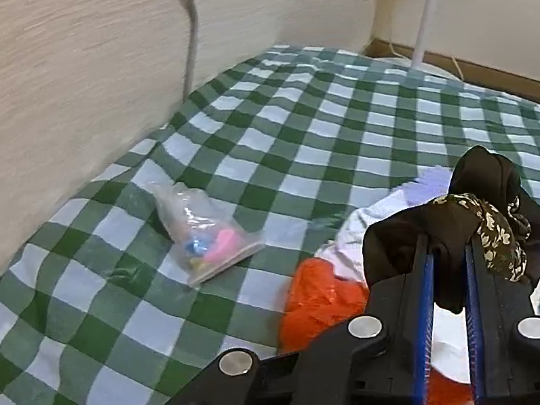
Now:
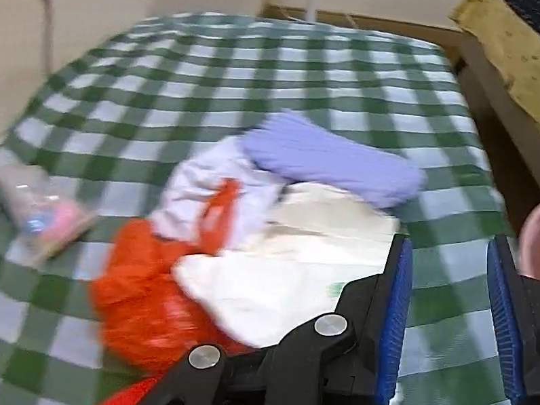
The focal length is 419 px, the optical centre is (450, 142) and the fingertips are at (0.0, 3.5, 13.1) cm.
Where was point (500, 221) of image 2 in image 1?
out of view
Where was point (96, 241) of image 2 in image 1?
[259, 269]
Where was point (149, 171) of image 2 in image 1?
[309, 208]
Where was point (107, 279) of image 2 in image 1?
[308, 318]
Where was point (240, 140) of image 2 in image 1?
[404, 192]
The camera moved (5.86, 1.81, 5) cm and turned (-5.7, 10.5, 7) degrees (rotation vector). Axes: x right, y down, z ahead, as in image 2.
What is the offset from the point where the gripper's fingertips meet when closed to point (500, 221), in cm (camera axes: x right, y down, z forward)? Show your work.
In image 1: out of view, so can't triangulate
Estimated depth ≈ 30.2 cm
Right of the camera = (x - centre x) · depth / focal length = (500 - 450) · 30.2 / 419 = 3.6 cm
Down from the camera = (y - centre y) · depth / focal length = (221 - 142) · 30.2 / 419 = 5.7 cm
From the fingertips = (right, down, depth) - fingertips = (3.6, 5.7, 30.2) - (0.0, 3.5, 13.1) = (3.6, 2.2, 17.1) cm
Would closing now pinch that exact spot? no
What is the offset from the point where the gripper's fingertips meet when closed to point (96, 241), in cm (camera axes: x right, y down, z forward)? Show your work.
In image 1: (259, 269)
Lens distortion: too large to triangulate
Estimated depth ≈ 19.0 cm
Right of the camera ≈ -22.6 cm
Down from the camera ≈ 6.3 cm
From the fingertips = (right, down, depth) - fingertips = (-22.6, 6.3, 19.0) - (0.0, 3.5, 13.1) = (-22.6, 2.8, 5.9) cm
Would closing now pinch that exact spot? no
